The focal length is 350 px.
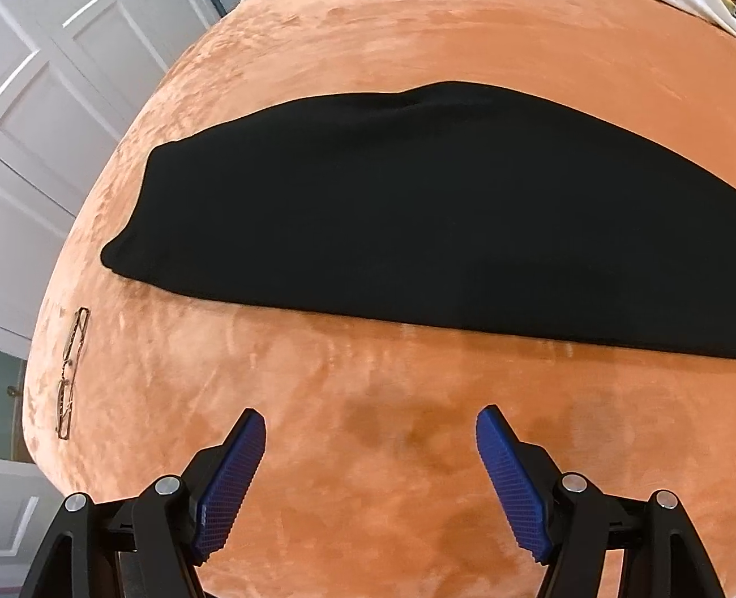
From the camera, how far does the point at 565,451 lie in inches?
6.54

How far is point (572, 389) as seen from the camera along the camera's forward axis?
7.04 inches

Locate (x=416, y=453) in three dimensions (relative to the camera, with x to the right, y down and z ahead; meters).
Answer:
(0.028, 0.086, 0.184)

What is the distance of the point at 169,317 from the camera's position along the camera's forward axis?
0.26m

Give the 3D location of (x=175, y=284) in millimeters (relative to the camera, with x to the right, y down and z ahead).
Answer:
(-161, -14, 266)

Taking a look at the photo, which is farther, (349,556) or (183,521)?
(349,556)

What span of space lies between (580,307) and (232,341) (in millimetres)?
233

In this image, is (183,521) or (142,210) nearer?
(183,521)

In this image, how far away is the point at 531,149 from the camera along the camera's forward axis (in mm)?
242

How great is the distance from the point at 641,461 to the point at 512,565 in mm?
101

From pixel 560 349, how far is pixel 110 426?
0.35m

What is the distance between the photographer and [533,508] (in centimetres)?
6.5

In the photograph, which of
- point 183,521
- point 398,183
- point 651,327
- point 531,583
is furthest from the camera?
point 398,183

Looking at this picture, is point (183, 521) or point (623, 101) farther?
point (623, 101)

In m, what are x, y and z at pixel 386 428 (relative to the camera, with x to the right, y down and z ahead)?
(0.011, 0.074, 0.194)

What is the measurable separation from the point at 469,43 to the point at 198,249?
1.364ft

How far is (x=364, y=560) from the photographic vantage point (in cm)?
16.4

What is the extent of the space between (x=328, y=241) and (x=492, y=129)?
0.16 m

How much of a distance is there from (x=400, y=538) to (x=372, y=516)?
0.82 inches

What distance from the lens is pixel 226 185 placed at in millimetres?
284

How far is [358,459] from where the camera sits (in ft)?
0.62

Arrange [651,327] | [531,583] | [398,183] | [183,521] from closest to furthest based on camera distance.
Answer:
[183,521] → [531,583] → [651,327] → [398,183]

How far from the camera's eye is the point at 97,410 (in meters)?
0.25
